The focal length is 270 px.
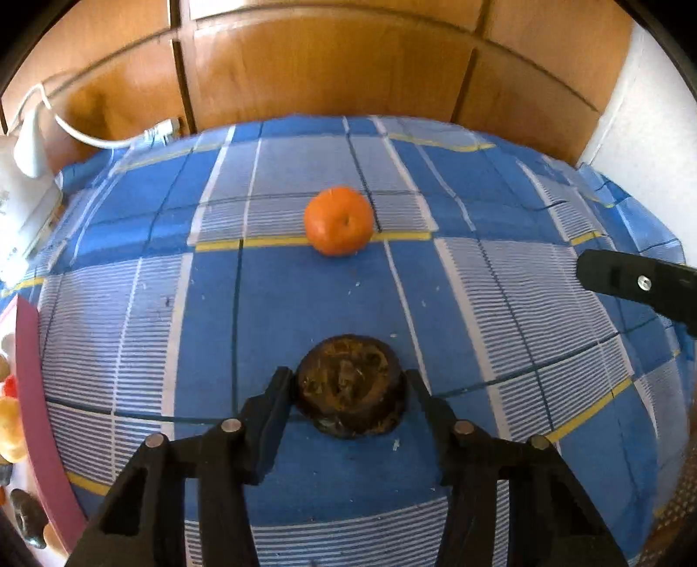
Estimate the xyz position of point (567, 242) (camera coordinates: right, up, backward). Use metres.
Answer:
(0.235, 0.065, -0.207)

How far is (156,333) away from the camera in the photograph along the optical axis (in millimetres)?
126

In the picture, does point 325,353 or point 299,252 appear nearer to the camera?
point 325,353

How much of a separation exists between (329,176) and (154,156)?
0.736ft

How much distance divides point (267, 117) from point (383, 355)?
34.6cm

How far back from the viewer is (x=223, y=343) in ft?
0.425

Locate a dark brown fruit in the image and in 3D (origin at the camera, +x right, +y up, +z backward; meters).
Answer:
(351, 395), at (0.002, -0.036, -0.100)

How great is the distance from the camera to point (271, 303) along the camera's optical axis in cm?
14.5

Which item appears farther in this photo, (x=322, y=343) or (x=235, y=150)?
(x=235, y=150)

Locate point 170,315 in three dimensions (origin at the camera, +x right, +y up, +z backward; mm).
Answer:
(-103, -7, -133)

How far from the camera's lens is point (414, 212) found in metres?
0.195

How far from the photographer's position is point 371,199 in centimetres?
19.8

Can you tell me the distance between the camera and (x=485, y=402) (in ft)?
0.410

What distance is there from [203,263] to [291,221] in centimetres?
6.6

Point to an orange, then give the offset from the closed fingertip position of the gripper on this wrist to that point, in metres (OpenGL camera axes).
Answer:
(339, 220), offset (-0.004, 0.080, -0.012)

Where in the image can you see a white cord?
(109, 144)

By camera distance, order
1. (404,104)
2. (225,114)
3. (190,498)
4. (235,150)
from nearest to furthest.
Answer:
(190,498) < (235,150) < (225,114) < (404,104)

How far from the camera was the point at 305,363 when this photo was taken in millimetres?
112

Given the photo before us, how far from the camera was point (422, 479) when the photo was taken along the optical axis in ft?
0.339

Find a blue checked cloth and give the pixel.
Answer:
(501, 305)

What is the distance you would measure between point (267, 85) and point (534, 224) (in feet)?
1.157
